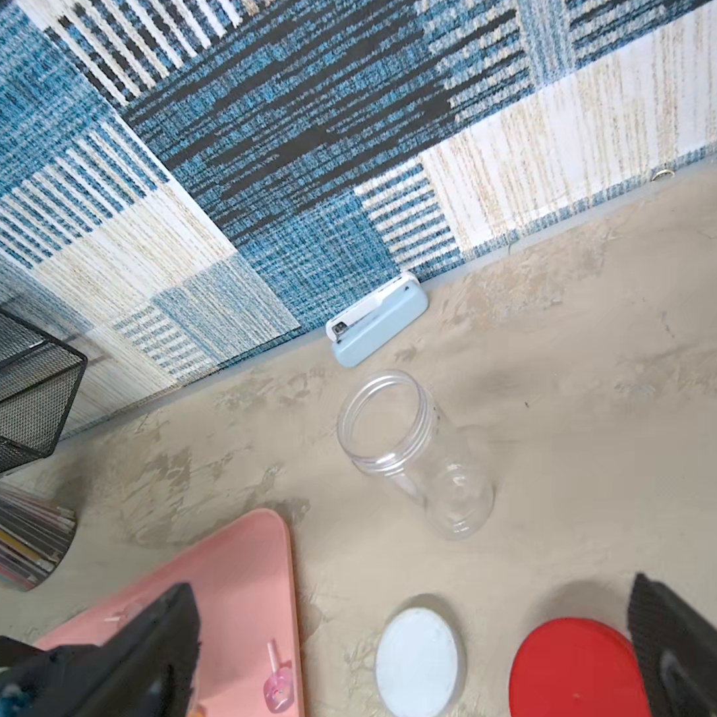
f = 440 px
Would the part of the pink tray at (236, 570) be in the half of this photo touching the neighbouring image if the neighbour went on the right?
no
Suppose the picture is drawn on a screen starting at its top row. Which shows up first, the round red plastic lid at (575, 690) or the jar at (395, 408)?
the jar
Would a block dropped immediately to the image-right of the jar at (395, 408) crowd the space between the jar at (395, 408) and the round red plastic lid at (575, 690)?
yes
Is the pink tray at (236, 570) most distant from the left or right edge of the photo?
right
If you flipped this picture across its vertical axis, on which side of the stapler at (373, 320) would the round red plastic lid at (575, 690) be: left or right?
left
